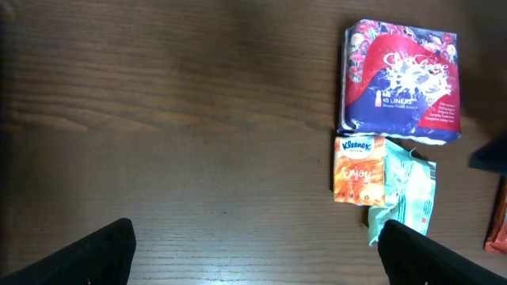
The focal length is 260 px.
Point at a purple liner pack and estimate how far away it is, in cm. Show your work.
Position in the image: (400, 80)
Edge pixels: (342, 78), (459, 85)
Span in the image = √((459 − 342)² + (85 − 78)²) = 117 px
True span ≈ 12.7 cm
Distance from the camera = focal length × true span ÷ span in the image = 260 × 12.7 ÷ 117 = 28.2 cm
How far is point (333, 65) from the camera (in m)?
0.32
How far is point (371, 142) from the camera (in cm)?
27.8
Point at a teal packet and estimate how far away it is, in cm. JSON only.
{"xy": [410, 172], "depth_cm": 28.5}
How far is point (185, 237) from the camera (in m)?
0.28
